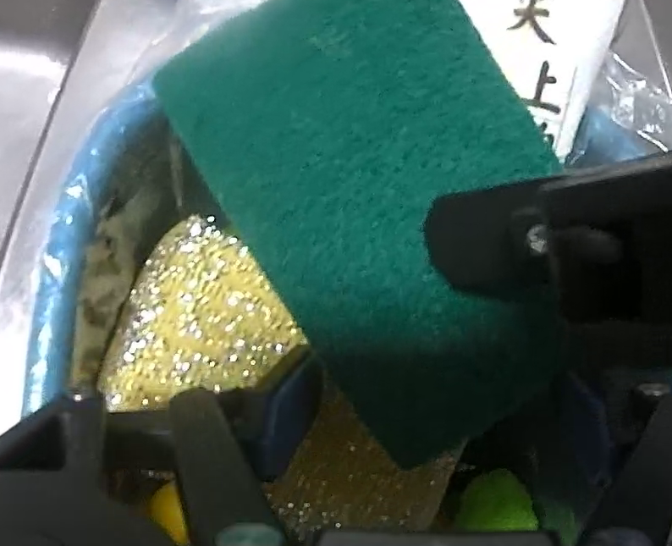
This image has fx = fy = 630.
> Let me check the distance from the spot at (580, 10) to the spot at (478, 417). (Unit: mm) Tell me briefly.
Taking depth into account, the spot at (580, 10) and the spot at (478, 417) are 103 mm apart.
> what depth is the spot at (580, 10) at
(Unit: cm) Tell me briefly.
Seen from the camera, the spot at (580, 10) lies at a depth of 14.1 cm.
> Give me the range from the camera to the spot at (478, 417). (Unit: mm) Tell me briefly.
The spot at (478, 417) has a depth from the camera of 131 mm.
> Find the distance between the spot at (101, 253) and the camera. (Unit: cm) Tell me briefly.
The spot at (101, 253) appears at a camera distance of 15.0 cm.
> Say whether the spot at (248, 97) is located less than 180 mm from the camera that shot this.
yes
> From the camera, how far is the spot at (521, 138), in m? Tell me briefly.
In camera coordinates, the spot at (521, 138) has a depth of 0.127 m.
